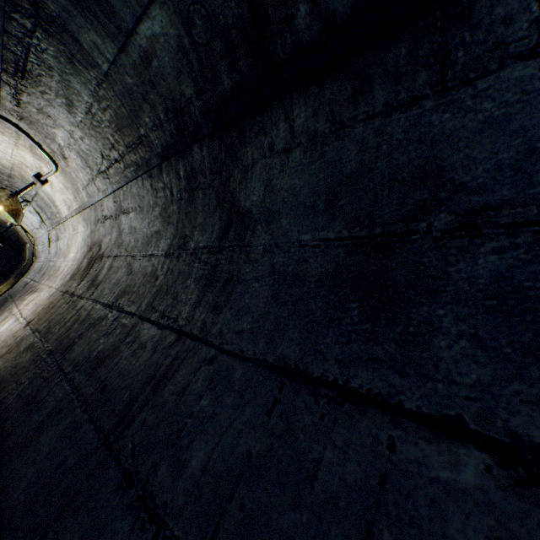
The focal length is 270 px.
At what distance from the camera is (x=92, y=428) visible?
0.79 m

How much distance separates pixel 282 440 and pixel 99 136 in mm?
2071

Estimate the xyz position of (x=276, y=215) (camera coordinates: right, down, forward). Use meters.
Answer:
(0.02, -0.17, 0.86)

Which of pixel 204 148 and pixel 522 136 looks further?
pixel 204 148

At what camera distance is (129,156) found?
1.65 metres

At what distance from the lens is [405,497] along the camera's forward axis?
344 millimetres

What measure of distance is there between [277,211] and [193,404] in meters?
0.59

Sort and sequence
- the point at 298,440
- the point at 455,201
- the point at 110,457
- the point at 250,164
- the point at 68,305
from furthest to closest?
the point at 68,305
the point at 250,164
the point at 110,457
the point at 455,201
the point at 298,440

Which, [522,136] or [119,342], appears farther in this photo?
[119,342]

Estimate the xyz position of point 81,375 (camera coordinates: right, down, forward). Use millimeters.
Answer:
(-739, 415, 1059)

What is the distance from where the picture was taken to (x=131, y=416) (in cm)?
74

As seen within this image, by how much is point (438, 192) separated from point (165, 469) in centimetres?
80

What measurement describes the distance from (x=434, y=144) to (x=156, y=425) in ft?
2.95

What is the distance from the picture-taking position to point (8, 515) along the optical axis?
2.31 feet

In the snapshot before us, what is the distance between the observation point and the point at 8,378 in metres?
1.47

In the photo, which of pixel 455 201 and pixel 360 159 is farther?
pixel 360 159

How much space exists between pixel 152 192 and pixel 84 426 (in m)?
1.19

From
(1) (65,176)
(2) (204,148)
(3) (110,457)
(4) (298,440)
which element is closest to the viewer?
(4) (298,440)

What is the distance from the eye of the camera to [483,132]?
19.9 inches

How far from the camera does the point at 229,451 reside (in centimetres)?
51

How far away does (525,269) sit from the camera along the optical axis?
41cm

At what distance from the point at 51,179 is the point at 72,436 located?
302 cm

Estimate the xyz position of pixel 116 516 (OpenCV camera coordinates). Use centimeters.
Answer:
(-31, 49, 54)
